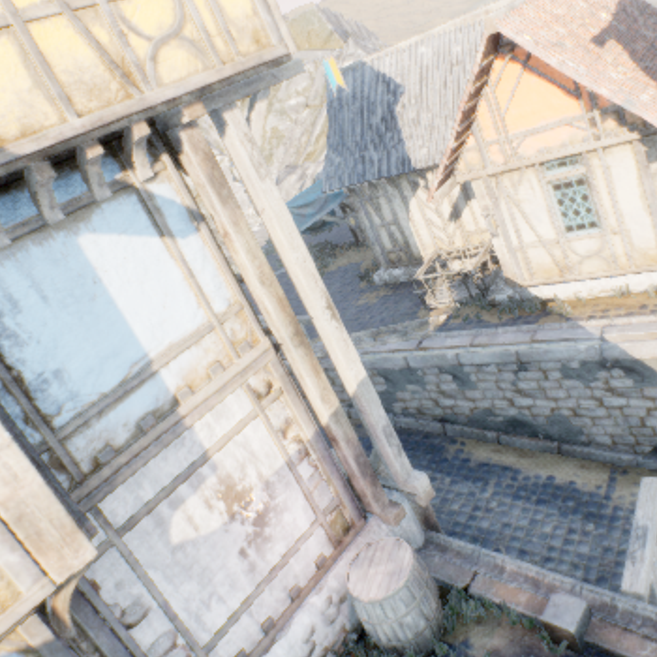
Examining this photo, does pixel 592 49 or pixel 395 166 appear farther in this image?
pixel 395 166

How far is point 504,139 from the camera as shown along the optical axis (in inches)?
466

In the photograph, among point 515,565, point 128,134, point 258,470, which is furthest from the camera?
point 515,565

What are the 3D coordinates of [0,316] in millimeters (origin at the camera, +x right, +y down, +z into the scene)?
(-2886, -151, 5714)

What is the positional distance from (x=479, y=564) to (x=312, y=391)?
11.0 feet

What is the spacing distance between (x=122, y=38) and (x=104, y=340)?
2916 mm

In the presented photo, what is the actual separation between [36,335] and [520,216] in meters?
10.2

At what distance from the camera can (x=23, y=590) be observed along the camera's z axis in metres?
4.87

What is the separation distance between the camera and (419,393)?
15.0 meters

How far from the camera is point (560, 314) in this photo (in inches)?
506

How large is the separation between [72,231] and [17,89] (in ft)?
4.57

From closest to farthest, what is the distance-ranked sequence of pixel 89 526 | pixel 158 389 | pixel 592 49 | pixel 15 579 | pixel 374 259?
1. pixel 15 579
2. pixel 89 526
3. pixel 158 389
4. pixel 592 49
5. pixel 374 259

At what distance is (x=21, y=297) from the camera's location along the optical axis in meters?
5.81

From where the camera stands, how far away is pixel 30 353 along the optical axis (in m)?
5.88

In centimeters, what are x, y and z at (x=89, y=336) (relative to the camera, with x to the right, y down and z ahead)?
(-231, 4, 620)

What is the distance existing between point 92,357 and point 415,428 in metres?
10.7

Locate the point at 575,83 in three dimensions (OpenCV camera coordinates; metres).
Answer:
(4.65, -4.62, 10.46)

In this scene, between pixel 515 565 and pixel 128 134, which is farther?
pixel 515 565

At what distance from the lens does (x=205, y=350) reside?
276 inches

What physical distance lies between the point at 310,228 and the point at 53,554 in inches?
709

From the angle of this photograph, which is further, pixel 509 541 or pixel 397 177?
pixel 397 177

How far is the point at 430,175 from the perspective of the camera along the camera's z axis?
16200mm

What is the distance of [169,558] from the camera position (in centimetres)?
685
